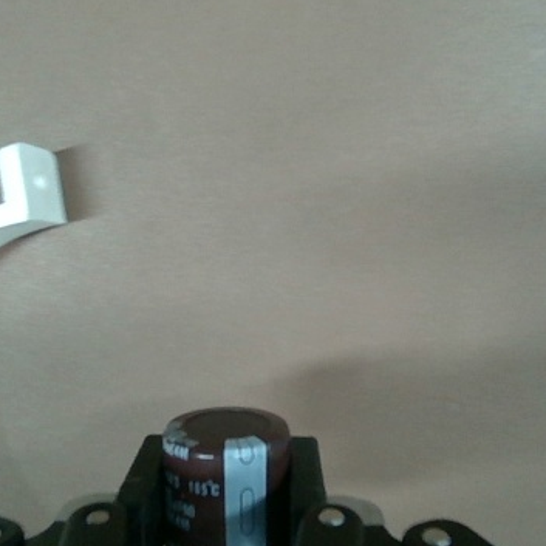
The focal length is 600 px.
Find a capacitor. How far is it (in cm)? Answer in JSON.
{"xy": [225, 463], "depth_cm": 12.4}
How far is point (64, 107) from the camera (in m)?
0.208
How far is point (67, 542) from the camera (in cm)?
10.9
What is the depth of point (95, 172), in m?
0.209
